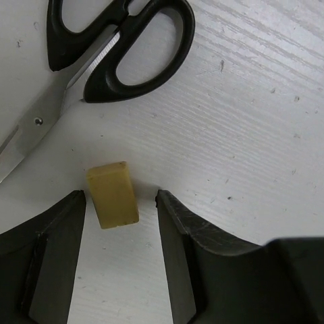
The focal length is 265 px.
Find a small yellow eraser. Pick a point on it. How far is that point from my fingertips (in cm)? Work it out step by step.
Where the fingertips would meet: pixel (120, 194), depth: about 14.9 cm
Small yellow eraser: pixel (111, 196), depth: about 14.1 cm
Ahead = object depth - fingertip depth = 14.1 - 14.9 = -0.8 cm
Right of the fingertips: about -0.5 cm
Down from the fingertips: about 0.0 cm
Distance = sqrt(ahead^2 + right^2 + down^2) = sqrt((-0.8)^2 + (-0.5)^2 + 0.0^2) = 0.9 cm
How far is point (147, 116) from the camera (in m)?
0.137
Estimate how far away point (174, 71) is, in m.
0.124
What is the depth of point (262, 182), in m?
0.150
